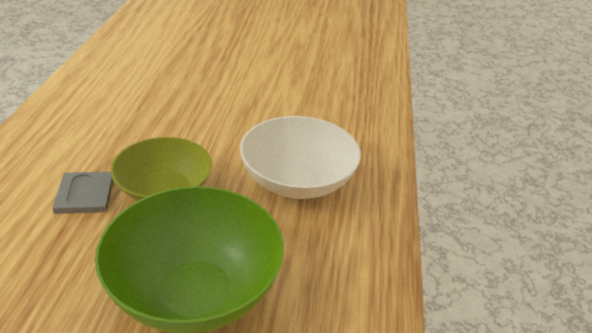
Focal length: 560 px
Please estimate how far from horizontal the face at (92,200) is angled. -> about 0 degrees
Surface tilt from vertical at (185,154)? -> about 34 degrees
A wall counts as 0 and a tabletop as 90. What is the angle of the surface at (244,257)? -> about 48 degrees
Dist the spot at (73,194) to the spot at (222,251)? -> about 8.9in
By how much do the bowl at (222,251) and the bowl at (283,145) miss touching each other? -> about 2.5in
